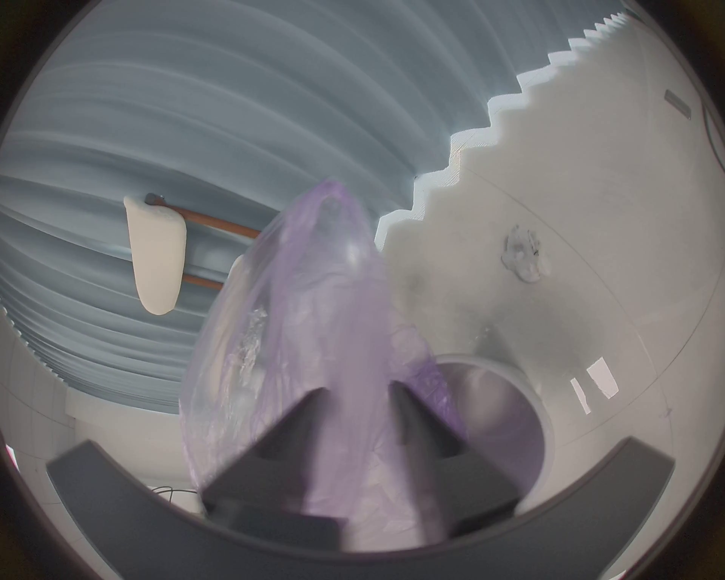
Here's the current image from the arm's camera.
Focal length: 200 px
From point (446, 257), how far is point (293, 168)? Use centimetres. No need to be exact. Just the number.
50
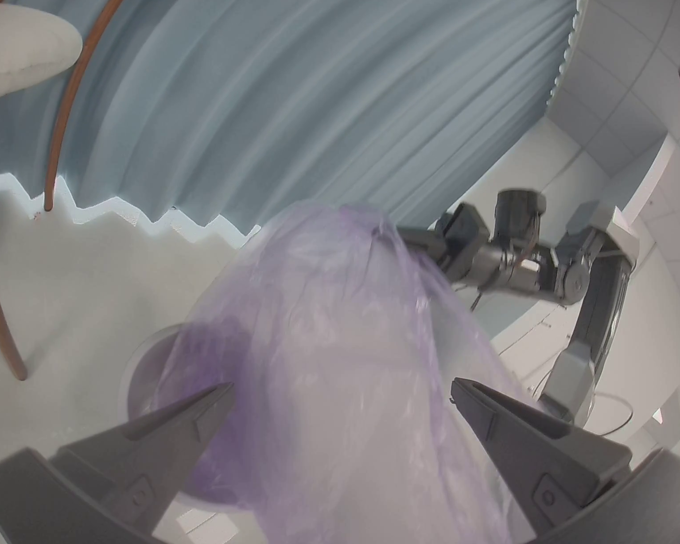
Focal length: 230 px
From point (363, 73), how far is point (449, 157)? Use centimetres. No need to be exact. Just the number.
105
